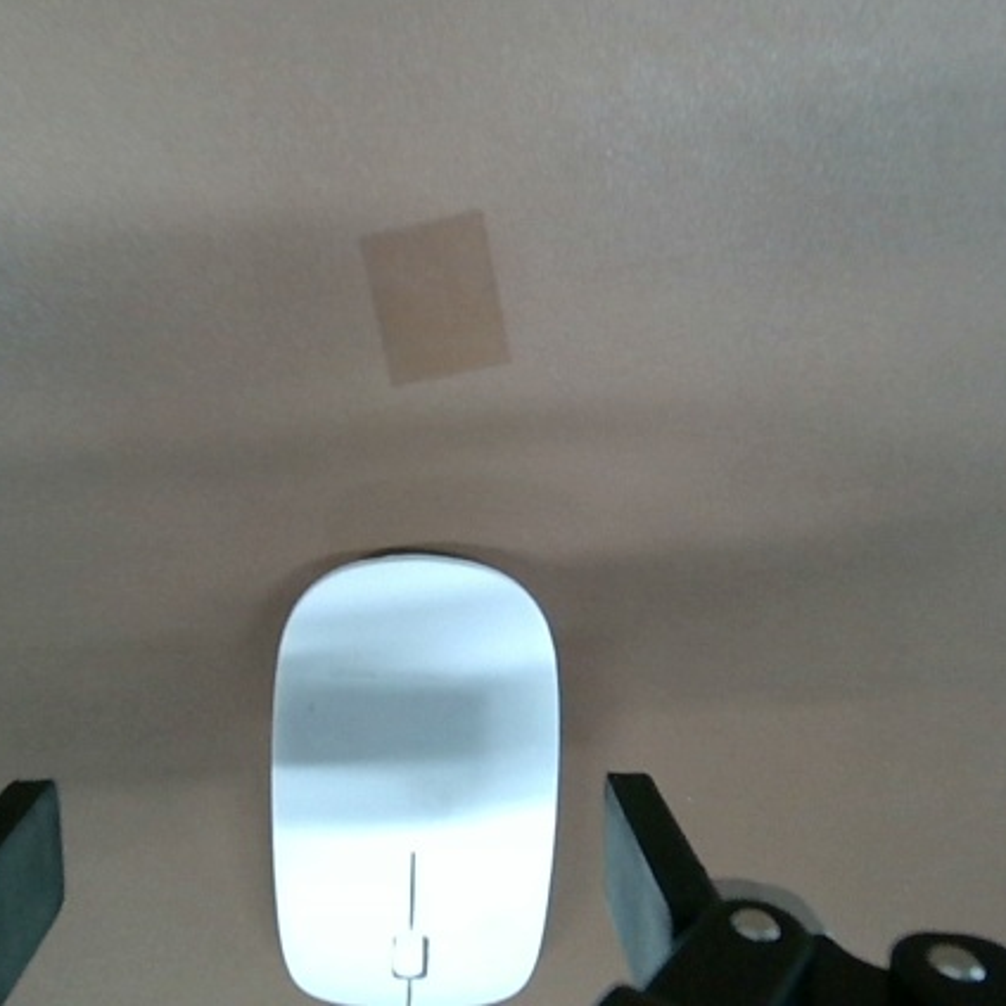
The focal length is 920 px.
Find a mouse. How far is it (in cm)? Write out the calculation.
Position in the image: (416, 710)
Edges: (271, 779), (556, 779)
Size in the image = 556 - 271 = 285 px
True size ≈ 5.8 cm
Distance from the camera = focal length × true size / size in the image = 920 × 5.8 / 285 = 18.7 cm
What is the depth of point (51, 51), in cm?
16.6
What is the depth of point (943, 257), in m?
0.175
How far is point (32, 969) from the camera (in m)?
0.220
